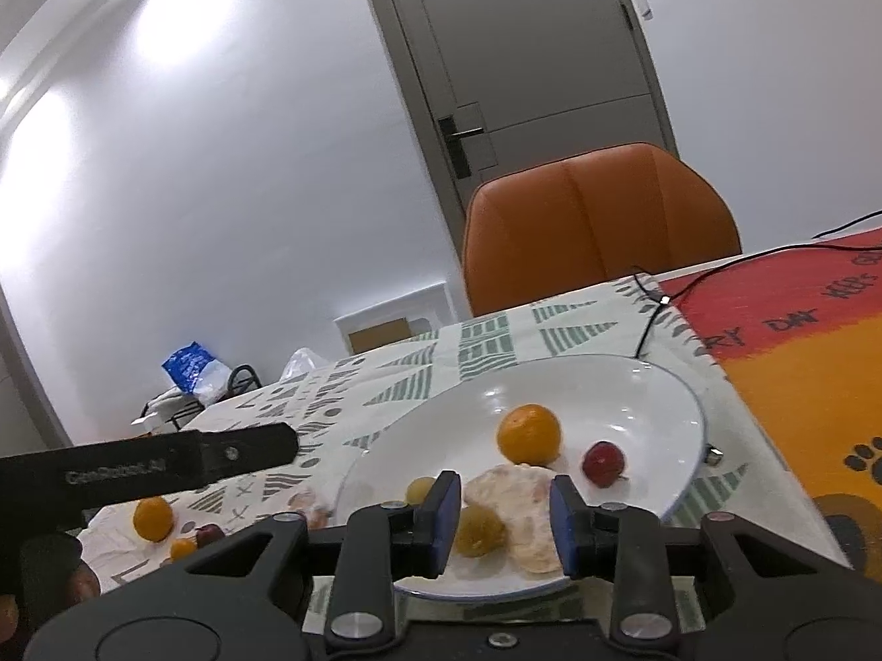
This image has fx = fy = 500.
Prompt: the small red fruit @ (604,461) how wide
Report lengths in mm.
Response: My estimate is 24 millimeters.

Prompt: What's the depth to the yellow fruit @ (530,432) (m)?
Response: It's 0.283 meters away.

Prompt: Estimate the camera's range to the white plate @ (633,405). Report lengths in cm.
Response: 28.9 centimeters or so.

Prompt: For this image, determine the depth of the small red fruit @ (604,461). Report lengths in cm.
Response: It's 25.2 centimeters away.

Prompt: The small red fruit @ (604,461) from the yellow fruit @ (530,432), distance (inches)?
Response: Straight line: 2.0 inches.

